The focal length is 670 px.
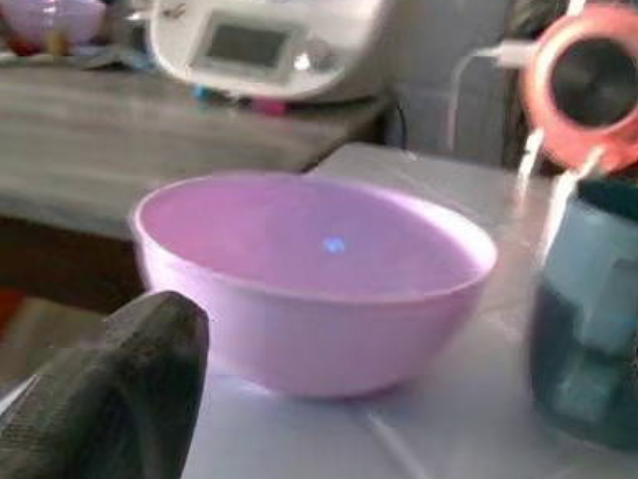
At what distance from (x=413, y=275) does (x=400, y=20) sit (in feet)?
2.13

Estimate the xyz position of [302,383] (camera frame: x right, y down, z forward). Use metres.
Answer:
(-0.006, 0.053, 0.243)

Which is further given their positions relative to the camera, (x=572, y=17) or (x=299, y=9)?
(x=299, y=9)

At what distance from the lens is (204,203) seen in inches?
11.96

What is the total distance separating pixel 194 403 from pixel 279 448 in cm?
14.4

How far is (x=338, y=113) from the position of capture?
84.2 cm

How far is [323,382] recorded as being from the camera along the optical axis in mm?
241

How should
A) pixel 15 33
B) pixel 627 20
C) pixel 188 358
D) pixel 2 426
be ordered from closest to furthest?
pixel 2 426
pixel 188 358
pixel 627 20
pixel 15 33

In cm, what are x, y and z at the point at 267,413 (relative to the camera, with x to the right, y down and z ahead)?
(-1.9, 6.5, 24.9)

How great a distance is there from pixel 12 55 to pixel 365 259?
0.73 metres

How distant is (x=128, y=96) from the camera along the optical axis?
0.80 metres

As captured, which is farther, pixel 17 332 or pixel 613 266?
pixel 17 332

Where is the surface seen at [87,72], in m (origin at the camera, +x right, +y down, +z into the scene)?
(-0.293, -0.211, 0.897)

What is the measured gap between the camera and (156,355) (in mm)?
81

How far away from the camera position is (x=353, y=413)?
0.25m

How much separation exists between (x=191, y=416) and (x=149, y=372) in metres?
0.02

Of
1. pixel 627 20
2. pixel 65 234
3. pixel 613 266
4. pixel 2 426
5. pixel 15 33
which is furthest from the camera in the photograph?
pixel 15 33

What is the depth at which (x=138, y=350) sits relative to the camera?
0.257 feet

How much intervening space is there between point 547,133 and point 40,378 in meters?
0.65

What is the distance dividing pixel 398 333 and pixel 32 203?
1.089ft

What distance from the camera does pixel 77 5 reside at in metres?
1.02

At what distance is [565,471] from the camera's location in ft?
0.77

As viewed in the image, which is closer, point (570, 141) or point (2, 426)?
point (2, 426)
